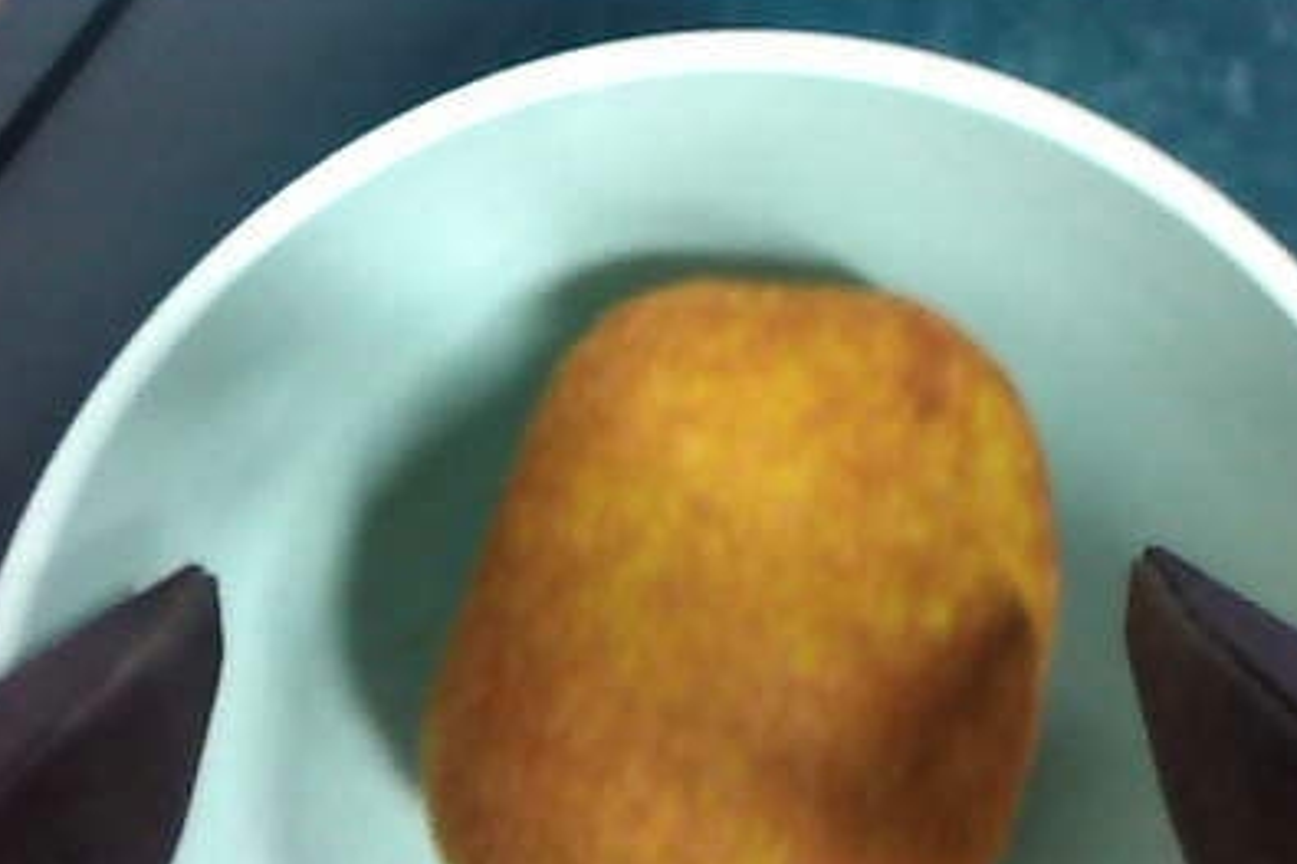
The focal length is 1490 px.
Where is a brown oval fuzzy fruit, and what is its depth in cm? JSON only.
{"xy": [747, 645], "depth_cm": 12.4}
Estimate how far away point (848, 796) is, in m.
0.123
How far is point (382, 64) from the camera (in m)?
0.185
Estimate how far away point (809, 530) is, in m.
0.126
